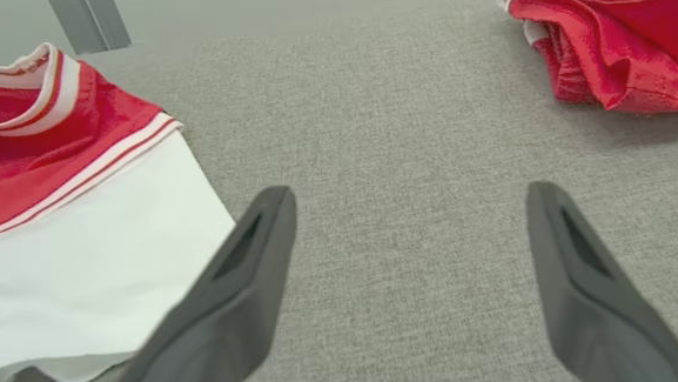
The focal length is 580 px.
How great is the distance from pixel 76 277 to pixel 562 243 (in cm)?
18.7

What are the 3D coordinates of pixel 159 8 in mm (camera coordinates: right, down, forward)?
(-231, -234, 752)

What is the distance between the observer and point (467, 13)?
385 mm

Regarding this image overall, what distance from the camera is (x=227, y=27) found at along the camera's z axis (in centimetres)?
77.4

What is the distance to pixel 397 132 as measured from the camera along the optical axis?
28.1 cm

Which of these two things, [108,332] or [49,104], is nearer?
[108,332]

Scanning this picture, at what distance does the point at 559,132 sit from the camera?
0.858 ft

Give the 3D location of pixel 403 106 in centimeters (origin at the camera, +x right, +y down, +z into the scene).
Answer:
(3.3, -4.3, 29.7)

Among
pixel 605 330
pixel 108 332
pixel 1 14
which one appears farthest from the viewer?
pixel 1 14

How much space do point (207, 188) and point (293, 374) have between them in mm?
102

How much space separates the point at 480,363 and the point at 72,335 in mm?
134

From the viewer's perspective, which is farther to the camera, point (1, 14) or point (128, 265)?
point (1, 14)

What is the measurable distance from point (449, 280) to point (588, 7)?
0.482 feet

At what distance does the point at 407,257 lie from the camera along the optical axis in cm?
22.0

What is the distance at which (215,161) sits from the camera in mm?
284

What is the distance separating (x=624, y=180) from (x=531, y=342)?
89mm

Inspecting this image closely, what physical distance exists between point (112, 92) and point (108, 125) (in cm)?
1.9

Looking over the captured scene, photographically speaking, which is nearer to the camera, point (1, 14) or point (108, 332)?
point (108, 332)

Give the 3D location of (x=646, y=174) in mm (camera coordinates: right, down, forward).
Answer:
(128, -6, 233)

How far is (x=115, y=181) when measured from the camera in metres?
0.269

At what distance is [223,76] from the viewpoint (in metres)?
0.356

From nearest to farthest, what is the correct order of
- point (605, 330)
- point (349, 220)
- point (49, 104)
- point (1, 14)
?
point (605, 330), point (349, 220), point (49, 104), point (1, 14)

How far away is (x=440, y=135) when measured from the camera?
27.2 centimetres
